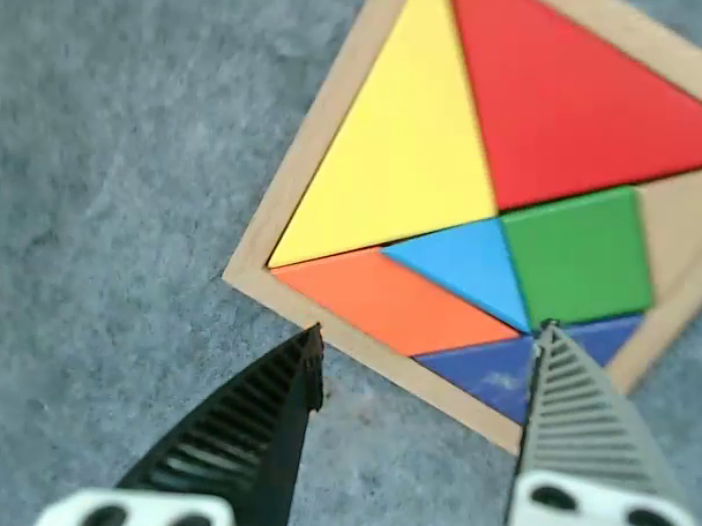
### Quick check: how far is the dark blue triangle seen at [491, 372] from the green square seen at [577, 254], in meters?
0.04 meters

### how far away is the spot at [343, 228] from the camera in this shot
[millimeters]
147 millimeters

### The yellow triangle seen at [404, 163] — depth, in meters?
0.14 meters

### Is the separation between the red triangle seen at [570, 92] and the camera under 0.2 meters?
yep

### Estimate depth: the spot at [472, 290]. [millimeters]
147 millimeters

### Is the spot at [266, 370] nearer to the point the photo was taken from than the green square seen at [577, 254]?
yep

